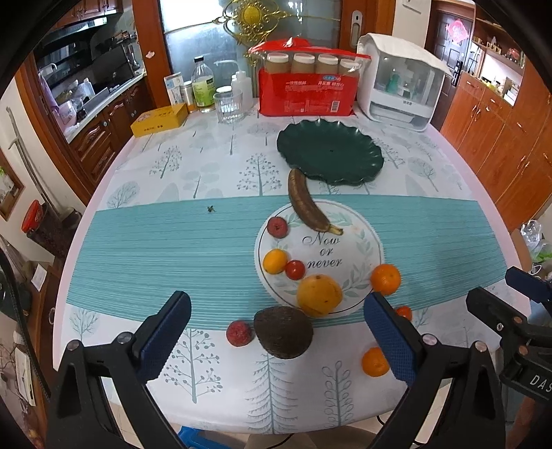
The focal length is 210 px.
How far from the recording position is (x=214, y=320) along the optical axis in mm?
261

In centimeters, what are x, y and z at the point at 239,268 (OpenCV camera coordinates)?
(-5.1, 5.0, 30.3)

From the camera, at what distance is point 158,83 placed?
0.537 m

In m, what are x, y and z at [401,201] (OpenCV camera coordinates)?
(0.257, -0.066, 0.372)

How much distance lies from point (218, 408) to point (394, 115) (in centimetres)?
82.9

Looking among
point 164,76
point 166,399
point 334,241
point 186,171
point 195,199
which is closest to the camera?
point 166,399

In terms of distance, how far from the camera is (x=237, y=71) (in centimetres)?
50.6

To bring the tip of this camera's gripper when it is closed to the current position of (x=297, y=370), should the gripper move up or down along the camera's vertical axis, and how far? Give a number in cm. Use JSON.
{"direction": "down", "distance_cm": 13.4}

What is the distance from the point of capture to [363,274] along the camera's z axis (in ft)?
0.965

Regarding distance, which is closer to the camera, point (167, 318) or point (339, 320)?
point (167, 318)

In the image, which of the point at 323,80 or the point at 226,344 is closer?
the point at 226,344

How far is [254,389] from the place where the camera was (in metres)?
0.211

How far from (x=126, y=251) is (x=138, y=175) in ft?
0.718

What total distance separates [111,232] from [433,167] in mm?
796

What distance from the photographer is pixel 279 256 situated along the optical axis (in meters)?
0.283

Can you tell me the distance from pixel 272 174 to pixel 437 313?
0.397 m

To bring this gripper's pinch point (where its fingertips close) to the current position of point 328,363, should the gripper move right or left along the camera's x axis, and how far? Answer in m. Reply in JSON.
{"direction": "right", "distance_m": 0.068}

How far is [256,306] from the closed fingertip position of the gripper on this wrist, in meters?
0.157

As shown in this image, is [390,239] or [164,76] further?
[164,76]

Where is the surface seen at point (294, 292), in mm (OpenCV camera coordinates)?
(28, 79, 283)

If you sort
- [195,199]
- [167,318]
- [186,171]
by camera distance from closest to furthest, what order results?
[167,318]
[195,199]
[186,171]

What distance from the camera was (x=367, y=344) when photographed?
238 mm

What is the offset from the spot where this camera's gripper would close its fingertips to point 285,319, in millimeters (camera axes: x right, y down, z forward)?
(12, 56, 82)

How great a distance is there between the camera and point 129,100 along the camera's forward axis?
1272mm

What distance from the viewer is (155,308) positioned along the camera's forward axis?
0.868 ft

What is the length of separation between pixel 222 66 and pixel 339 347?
0.764 m

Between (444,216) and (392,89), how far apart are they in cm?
40.4
